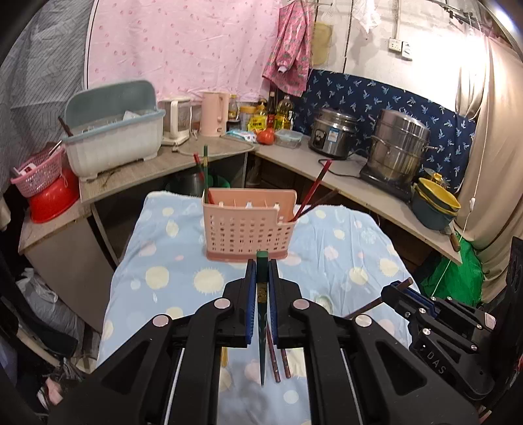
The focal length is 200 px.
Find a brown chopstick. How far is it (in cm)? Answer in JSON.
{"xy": [407, 282], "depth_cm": 14.2}
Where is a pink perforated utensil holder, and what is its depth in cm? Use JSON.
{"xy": [237, 230], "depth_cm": 38.4}
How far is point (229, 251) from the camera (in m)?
0.418
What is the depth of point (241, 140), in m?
0.978
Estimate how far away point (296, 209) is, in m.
0.605
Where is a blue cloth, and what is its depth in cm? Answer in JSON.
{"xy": [358, 96], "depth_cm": 100.2}
